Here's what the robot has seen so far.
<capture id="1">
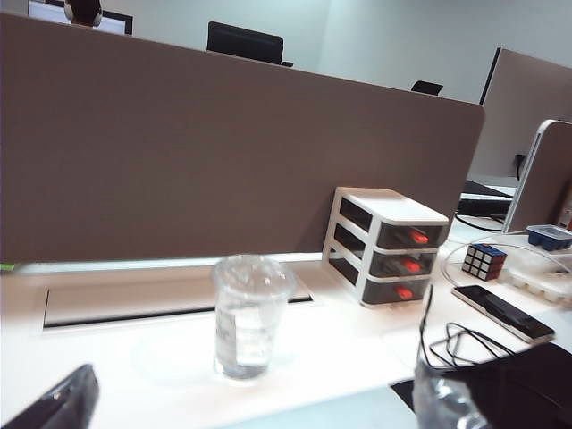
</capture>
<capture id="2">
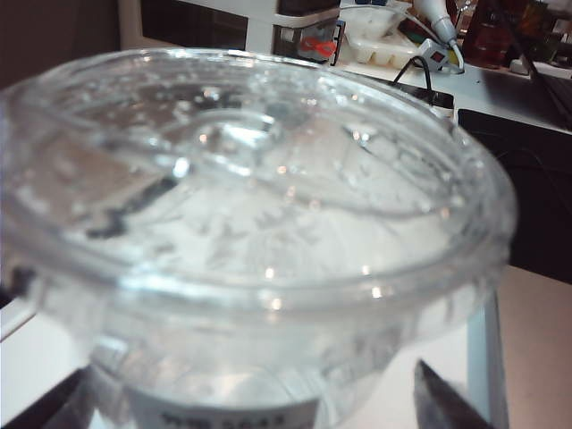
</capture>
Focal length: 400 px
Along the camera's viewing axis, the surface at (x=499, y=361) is 16.8 cm out.
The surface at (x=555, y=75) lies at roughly 76.2 cm from the camera.
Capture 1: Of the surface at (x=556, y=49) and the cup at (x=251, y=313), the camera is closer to the cup at (x=251, y=313).
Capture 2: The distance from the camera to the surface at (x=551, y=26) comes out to 83.1 cm.
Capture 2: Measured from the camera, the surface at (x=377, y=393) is 17.0 cm away.
